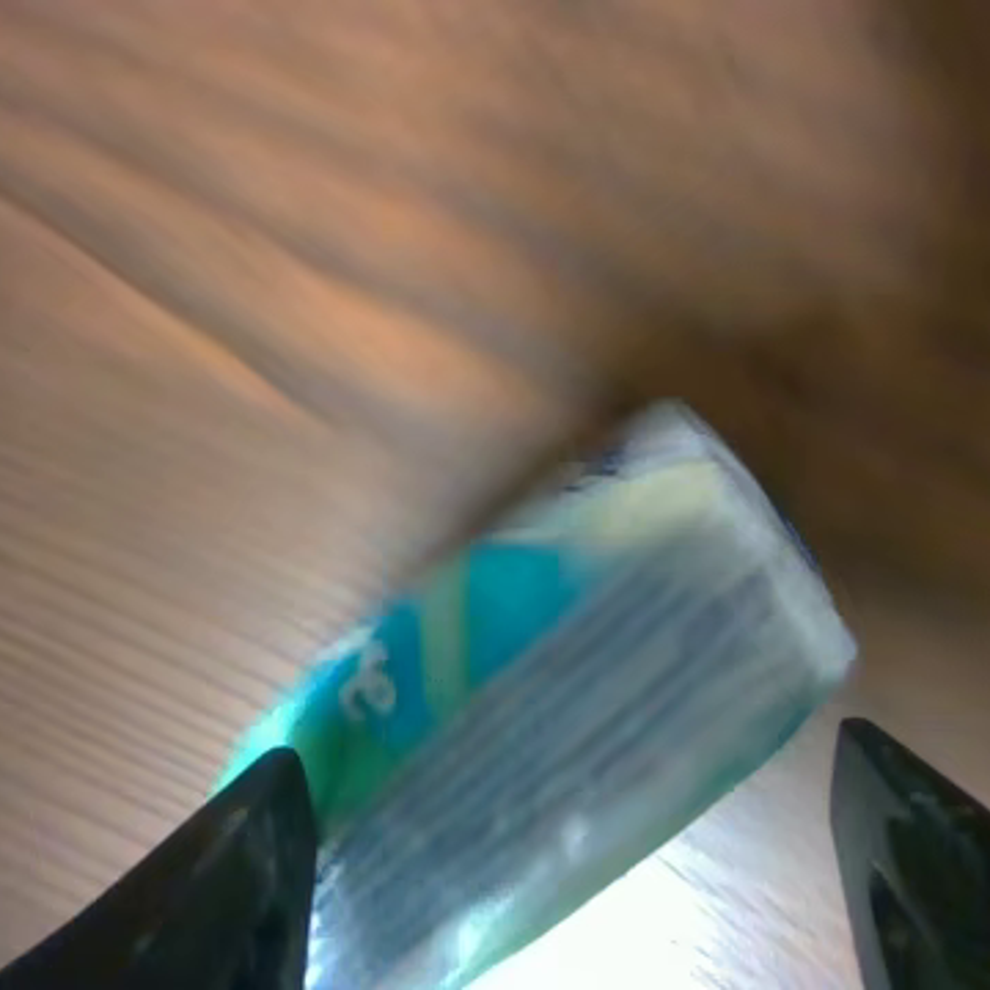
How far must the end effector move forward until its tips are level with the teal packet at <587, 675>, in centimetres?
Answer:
Around 0.7 cm forward.
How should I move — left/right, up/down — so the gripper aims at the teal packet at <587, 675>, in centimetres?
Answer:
Move 0.4 cm right and 1.3 cm up.
